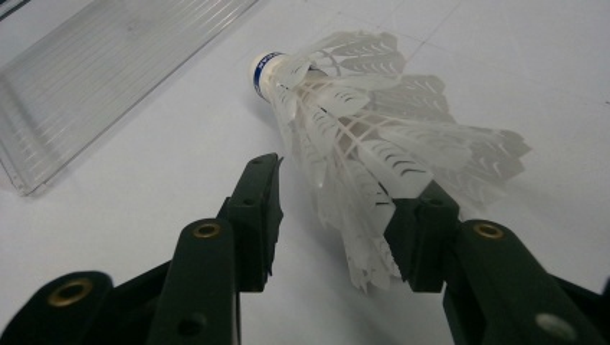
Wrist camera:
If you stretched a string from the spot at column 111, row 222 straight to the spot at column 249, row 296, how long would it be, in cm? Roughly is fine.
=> 9 cm or so.
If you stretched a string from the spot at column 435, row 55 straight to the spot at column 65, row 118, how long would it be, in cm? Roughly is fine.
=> 24 cm or so.
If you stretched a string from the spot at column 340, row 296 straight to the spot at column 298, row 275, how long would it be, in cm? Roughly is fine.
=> 2 cm or so.
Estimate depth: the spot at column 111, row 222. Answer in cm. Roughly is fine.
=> The camera is 16 cm from the spot at column 111, row 222.
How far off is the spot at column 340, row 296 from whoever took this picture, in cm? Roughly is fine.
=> That's 12 cm.
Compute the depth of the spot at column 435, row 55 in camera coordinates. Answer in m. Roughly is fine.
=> 0.17 m from the camera.
